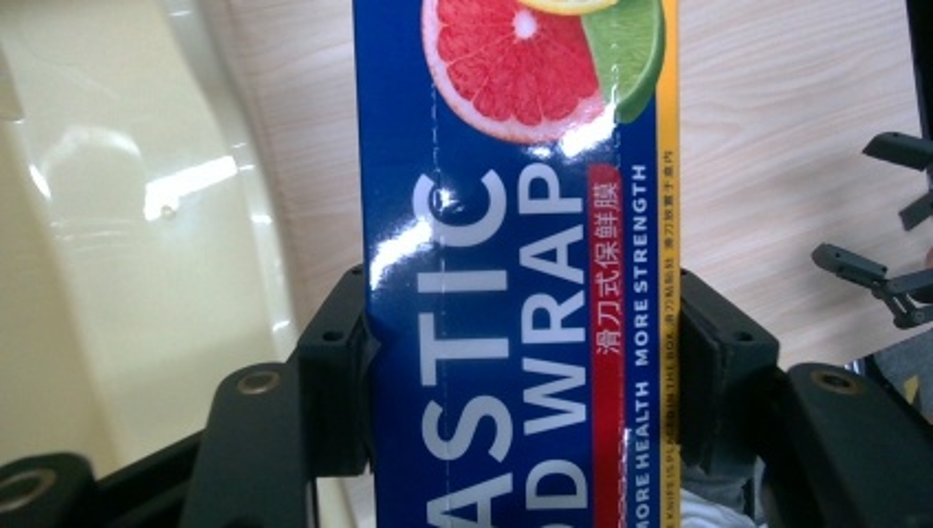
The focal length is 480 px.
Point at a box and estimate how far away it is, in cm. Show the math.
Pixel: (518, 273)
Opposite edges: (364, 265), (679, 262)
Size in pixels = √((679 - 364)² + (265 - 262)²) = 315 px
Real size ≈ 5.3 cm
Distance = focal length × real size / size in pixels = 480 × 5.3 / 315 = 8.1 cm
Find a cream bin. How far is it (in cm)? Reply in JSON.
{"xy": [122, 221], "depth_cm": 30.0}
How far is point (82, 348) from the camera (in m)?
0.298
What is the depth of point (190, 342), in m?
0.317
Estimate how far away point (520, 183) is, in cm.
7.9
